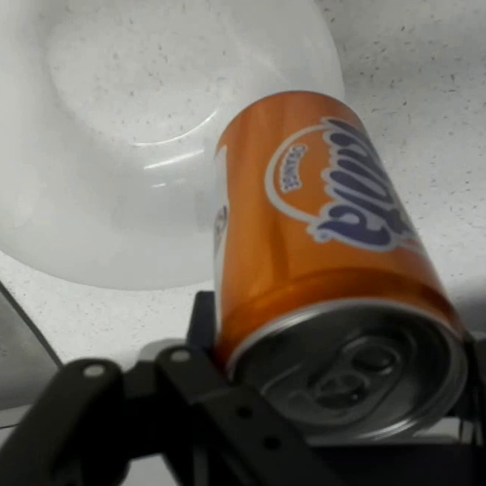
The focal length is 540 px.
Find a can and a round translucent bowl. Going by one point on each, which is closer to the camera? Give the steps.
Can: pixel (341, 331), depth ≈ 12.2 cm
Round translucent bowl: pixel (71, 99), depth ≈ 32.8 cm
Depths: 12.2 < 32.8
Answer: can
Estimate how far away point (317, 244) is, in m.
0.127
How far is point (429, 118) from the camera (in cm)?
35.0
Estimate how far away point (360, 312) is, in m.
0.118
